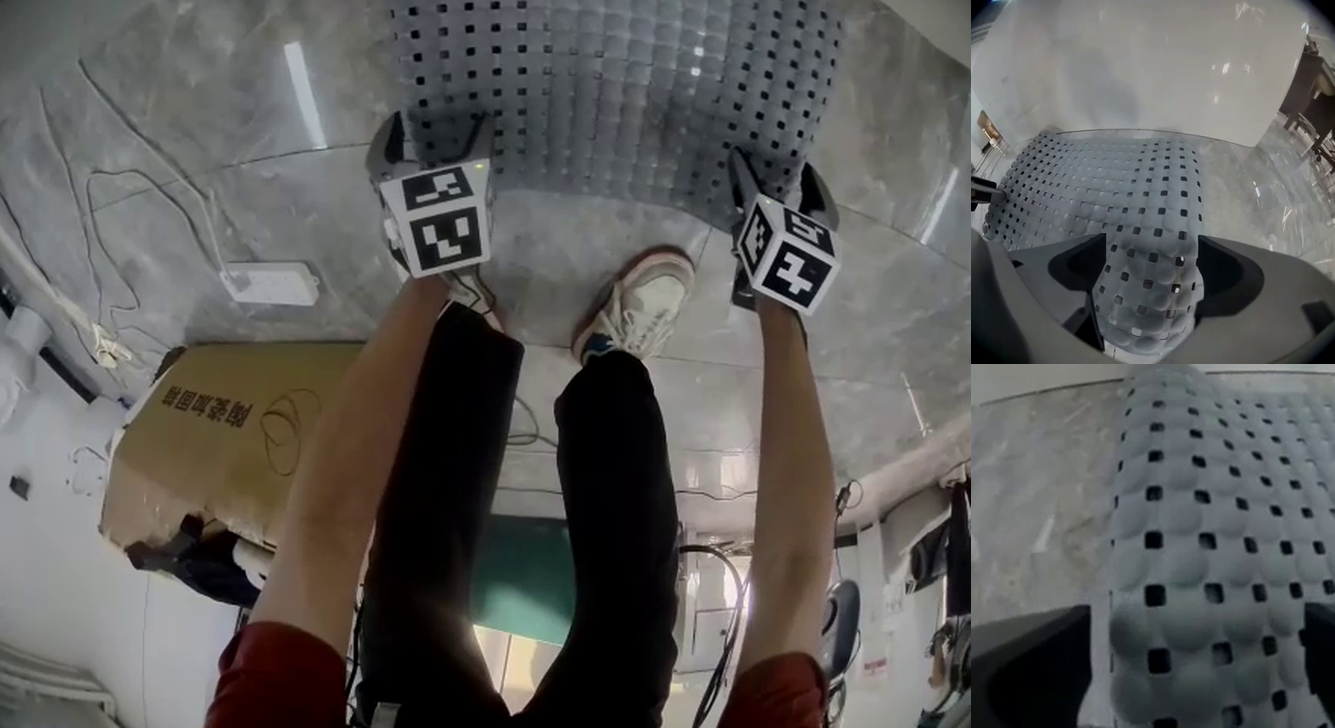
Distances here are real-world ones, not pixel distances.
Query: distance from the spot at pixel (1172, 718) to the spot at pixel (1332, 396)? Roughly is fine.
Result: 14 inches
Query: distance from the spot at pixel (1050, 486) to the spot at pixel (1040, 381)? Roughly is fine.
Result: 7 inches
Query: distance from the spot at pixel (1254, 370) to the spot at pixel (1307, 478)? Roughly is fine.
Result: 9 inches
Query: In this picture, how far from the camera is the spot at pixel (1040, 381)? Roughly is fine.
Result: 11 inches
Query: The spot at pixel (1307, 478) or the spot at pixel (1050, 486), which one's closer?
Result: The spot at pixel (1307, 478)
